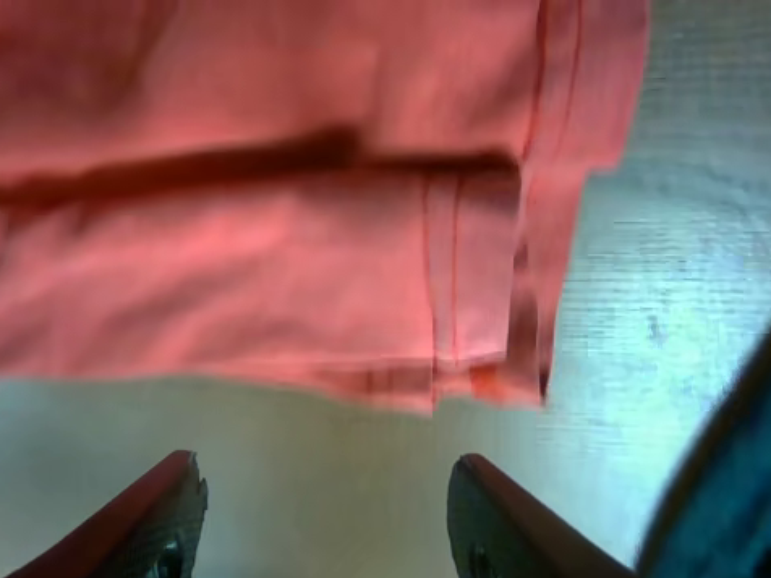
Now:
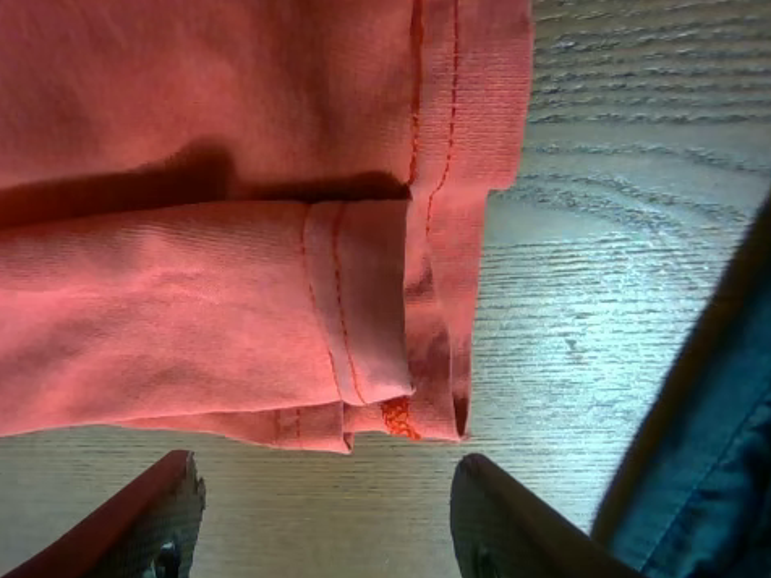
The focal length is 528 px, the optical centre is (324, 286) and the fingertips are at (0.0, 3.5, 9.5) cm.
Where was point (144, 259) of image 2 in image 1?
[273, 224]
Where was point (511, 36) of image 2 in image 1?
[628, 33]
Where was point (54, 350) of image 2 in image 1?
[179, 302]
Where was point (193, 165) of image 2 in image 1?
[326, 137]
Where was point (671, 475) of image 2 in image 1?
[744, 457]
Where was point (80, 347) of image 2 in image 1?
[202, 300]
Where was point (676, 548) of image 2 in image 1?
[742, 530]
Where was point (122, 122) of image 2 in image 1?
[272, 98]
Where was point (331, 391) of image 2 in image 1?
[428, 350]
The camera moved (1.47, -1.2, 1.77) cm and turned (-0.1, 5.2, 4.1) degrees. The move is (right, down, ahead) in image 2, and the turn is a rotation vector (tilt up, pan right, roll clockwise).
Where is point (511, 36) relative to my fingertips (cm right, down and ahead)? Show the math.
Same point in image 1: (628, 33)
Lens distortion: small, but the point shifts too little to triangulate reliably
Estimated depth ≈ 8.6 cm
Right of the camera = (x − centre x) × depth ÷ focal length = (511 − 324) × 8.6 ÷ 528 = 3.0 cm
Down from the camera = (y − centre y) × depth ÷ focal length = (36 − 286) × 8.6 ÷ 528 = -4.1 cm
Offset = (right, down, depth) − fingertips = (3.0, -4.1, 8.6) − (0.0, 3.5, 9.5) = (3.0, -7.6, -0.9) cm
Between the fingers? no
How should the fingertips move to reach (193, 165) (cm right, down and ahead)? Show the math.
Same point in image 1: (326, 137)
Lens distortion: small
Without the rotation = (326, 137) rotated by (0.1, -5.2, -4.1) degrees = (267, 137)
Disparity in x = 267 − 193 = 74 px
Pixels from centre = 267 − 324 = -57 px
Depth = (focal length × move right − pixels from centre × move ahead) ÷ disparity = (528 × 1.47 − (-57) × 1.77) ÷ 74 = (776.16 − (-100.89)) ÷ 74 = 877.05 ÷ 74 = 11.9 cm
Right of the camera = (x − centre x) × depth ÷ focal length = (193 − 324) × 11.9 ÷ 528 = -3.0 cm
Down from the camera = (y − centre y) × depth ÷ focal length = (165 − 286) × 11.9 ÷ 528 = -2.7 cm
Offset = (right, down, depth) − fingertips = (-3.0, -2.7, 11.9) − (0.0, 3.5, 9.5) = (-3.0, -6.2, 2.4) cm
Between the fingers? no
